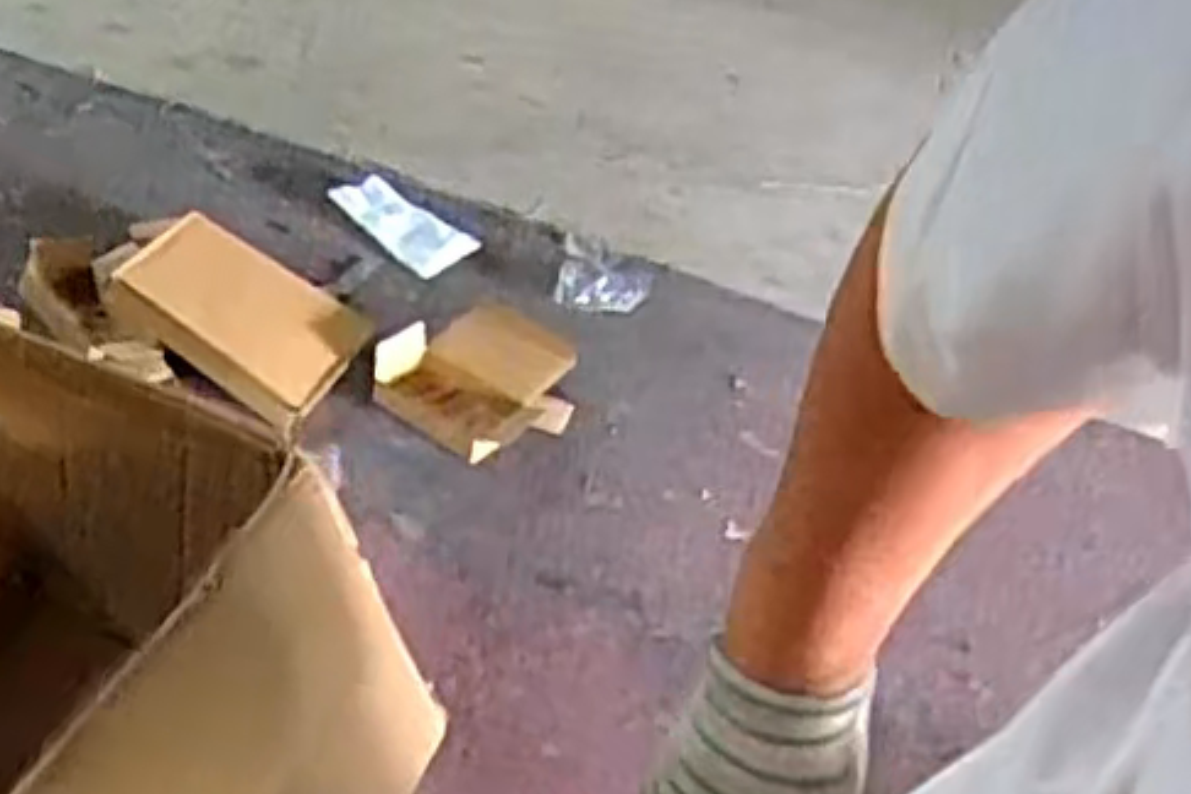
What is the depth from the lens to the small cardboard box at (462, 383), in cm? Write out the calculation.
Edges: (374, 357), (577, 357)
True size across the view ≈ 22.9 cm
Apparent size = 577 - 374 = 203 px
Focal length ≈ 1460 px
Distance from the camera = focal length * true size / apparent size = 1460 * 22.9 / 203 = 164.7 cm
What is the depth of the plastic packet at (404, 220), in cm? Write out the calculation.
Edges: (333, 186), (455, 265)
True size across the view ≈ 19.2 cm
Apparent size = sqrt((455 - 333)^2 + (265 - 186)^2) = 145 px
Distance from the camera = focal length * true size / apparent size = 1460 * 19.2 / 145 = 193.3 cm
